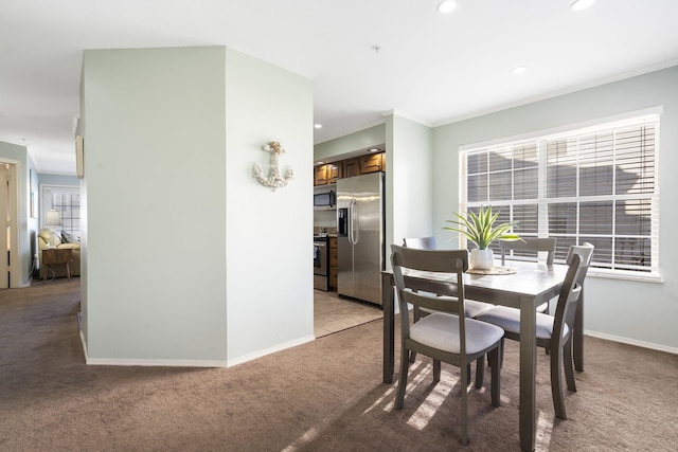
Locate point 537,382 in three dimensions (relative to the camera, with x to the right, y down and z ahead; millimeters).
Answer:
(1397, 1102, 2312)

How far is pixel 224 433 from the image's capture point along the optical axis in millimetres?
1774

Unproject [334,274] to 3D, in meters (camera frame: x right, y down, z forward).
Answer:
(-0.08, 0.80, 5.37)

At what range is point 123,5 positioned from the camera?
2088 millimetres

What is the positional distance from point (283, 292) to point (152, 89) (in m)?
1.98

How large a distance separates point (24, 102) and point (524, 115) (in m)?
5.59

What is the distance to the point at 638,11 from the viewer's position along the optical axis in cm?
217

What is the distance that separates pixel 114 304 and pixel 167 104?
1.63 meters

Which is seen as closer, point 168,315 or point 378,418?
point 378,418

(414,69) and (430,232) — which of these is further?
(430,232)

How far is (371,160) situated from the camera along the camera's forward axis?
4.89 m

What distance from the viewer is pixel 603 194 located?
326 cm

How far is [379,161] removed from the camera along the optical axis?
15.6 feet

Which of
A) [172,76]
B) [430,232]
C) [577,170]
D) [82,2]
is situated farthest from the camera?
[430,232]

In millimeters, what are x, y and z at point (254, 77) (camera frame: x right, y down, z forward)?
(-709, -1248, 2768)

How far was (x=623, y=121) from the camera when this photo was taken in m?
3.11

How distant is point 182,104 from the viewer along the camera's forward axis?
2.59m

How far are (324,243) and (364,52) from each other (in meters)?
3.24

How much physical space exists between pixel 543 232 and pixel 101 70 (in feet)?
14.7

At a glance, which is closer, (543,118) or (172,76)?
(172,76)

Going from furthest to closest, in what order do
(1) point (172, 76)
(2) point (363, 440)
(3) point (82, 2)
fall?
1. (1) point (172, 76)
2. (3) point (82, 2)
3. (2) point (363, 440)

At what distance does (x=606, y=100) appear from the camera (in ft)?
10.4

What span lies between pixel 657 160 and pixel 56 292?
7.91 m
